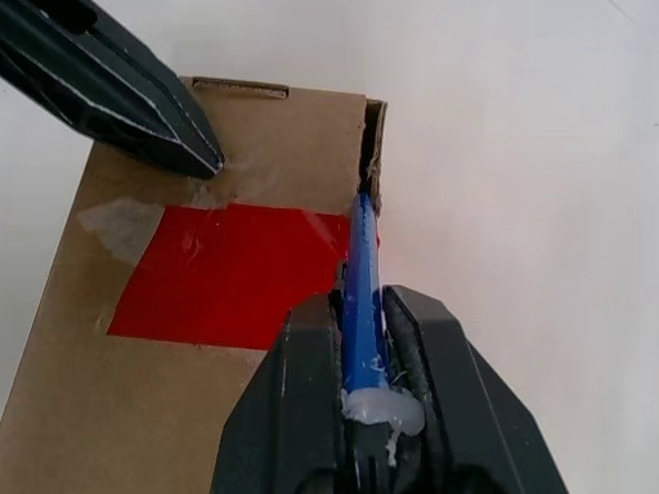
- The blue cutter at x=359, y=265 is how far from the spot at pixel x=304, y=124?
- 77 millimetres
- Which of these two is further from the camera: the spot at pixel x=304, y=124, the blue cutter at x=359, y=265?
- The spot at pixel x=304, y=124
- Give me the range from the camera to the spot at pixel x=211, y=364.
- 123 millimetres
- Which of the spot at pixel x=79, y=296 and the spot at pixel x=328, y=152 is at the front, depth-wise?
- The spot at pixel x=79, y=296
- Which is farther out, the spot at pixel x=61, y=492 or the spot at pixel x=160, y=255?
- The spot at pixel x=160, y=255
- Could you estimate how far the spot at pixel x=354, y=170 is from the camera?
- 153 millimetres
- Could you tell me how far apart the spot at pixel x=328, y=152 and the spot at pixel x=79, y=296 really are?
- 80 millimetres
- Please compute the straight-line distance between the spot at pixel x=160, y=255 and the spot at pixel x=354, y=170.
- 61 millimetres
